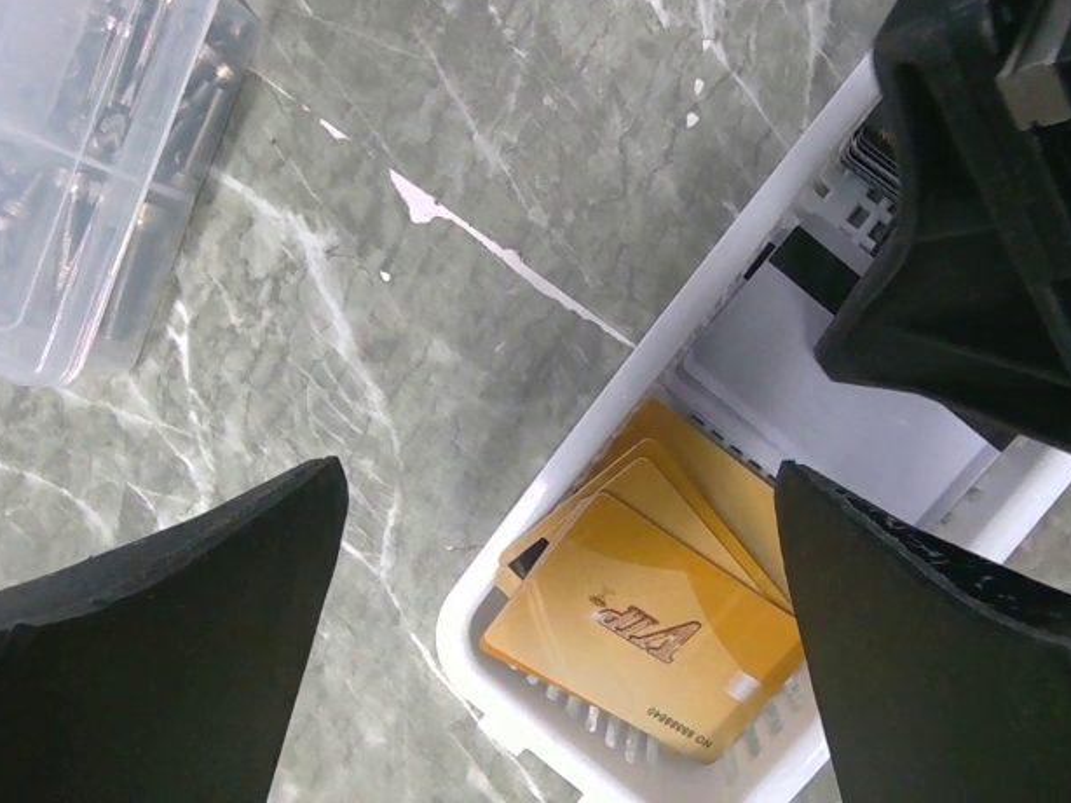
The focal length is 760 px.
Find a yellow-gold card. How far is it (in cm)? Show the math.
Pixel: (628, 620)
Edge pixels: (602, 708), (702, 559)
Apparent size = √((702 − 602)² + (708 − 559)²) = 179 px
Physical size ≈ 5.3 cm
Distance = focal length × physical size ÷ apparent size = 760 × 5.3 ÷ 179 = 22.5 cm
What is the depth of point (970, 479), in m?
0.215
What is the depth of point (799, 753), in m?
0.201
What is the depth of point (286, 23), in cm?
24.8
